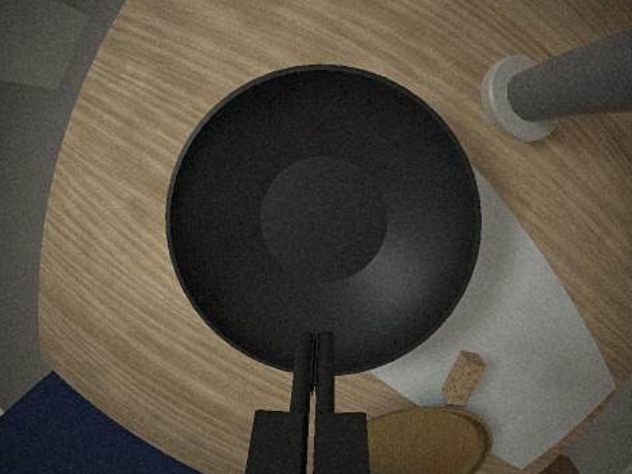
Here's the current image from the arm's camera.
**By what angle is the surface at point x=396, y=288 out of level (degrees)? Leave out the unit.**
37

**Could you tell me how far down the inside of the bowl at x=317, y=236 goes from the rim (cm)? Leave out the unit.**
6.5

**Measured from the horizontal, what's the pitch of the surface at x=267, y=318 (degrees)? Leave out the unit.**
44

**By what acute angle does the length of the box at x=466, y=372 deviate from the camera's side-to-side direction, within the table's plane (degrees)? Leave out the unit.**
76

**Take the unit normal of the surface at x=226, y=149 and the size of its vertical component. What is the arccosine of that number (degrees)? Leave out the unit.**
46

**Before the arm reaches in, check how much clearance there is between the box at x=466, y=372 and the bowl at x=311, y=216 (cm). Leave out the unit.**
9.5

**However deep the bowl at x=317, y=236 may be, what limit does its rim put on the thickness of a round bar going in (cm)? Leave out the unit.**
24.8

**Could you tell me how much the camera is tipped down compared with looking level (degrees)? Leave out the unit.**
76

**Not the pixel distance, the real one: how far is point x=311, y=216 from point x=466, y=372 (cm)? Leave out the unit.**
23.7

